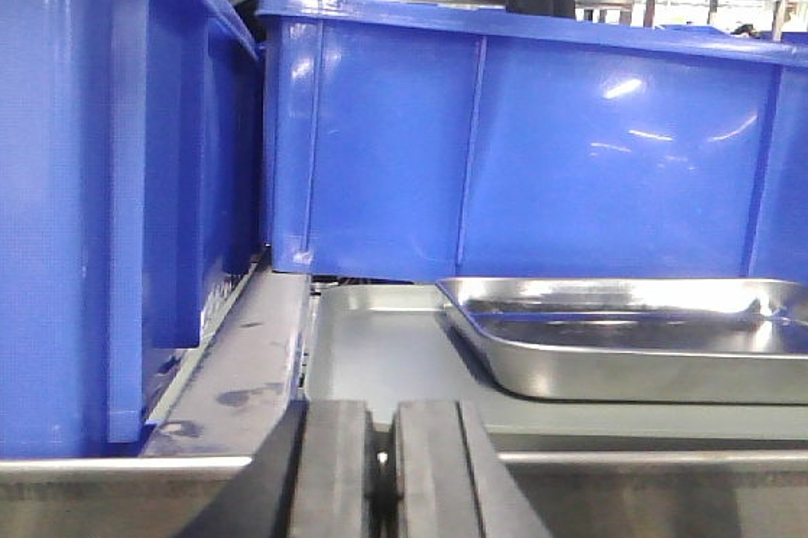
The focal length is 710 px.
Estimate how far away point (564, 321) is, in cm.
44.0
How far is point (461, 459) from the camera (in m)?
0.090
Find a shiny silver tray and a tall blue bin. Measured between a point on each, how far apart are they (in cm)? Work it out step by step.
Shiny silver tray: at (567, 320), depth ≈ 44.3 cm
Tall blue bin: at (448, 142), depth ≈ 44.1 cm
Difference across the image ≈ 13.2 cm
Depth difference = 44.3 - 44.1 = 0.2 cm
Straight-line distance = sqrt(difference across the image^2 + depth difference^2) = sqrt(13.2^2 + 0.2^2) = 13.2 cm
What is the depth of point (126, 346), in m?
0.211
